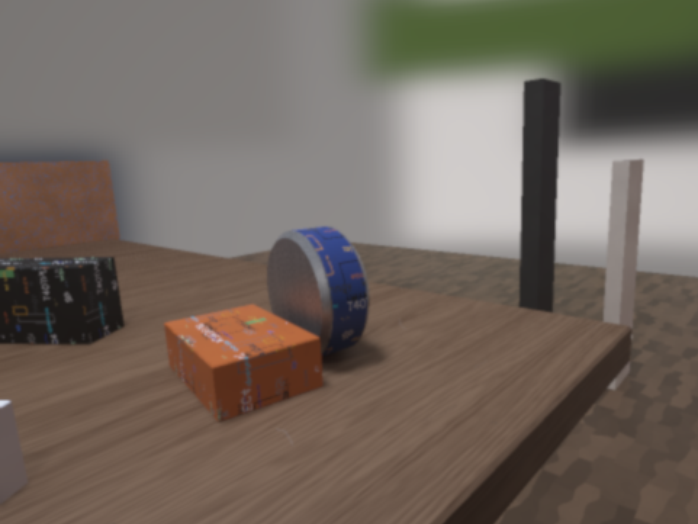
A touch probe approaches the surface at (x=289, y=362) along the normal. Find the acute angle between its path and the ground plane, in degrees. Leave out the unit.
0
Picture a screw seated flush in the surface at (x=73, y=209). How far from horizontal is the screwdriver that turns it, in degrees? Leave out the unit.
0
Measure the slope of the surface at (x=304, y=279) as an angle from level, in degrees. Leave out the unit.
90
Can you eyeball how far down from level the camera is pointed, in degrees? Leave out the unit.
11
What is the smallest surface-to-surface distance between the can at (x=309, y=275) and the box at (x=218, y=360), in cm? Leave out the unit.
0.9
